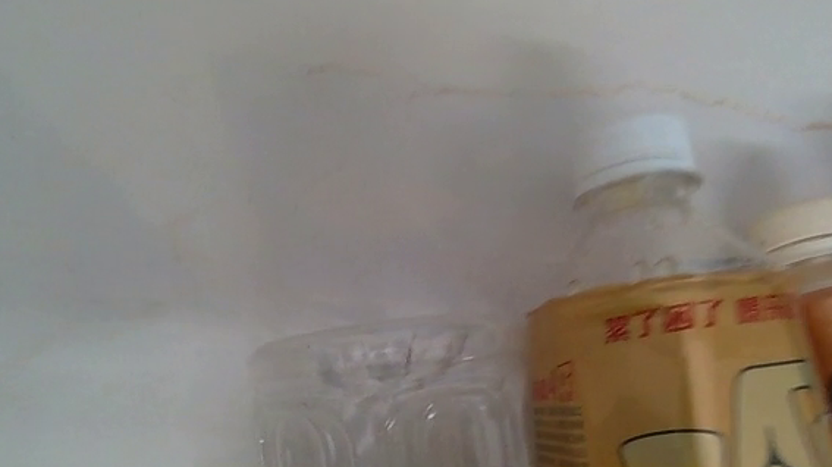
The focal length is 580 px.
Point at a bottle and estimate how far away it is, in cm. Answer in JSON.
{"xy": [677, 394], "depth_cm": 11.7}
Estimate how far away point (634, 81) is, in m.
0.194
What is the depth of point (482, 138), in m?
0.183
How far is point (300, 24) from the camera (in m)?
0.181
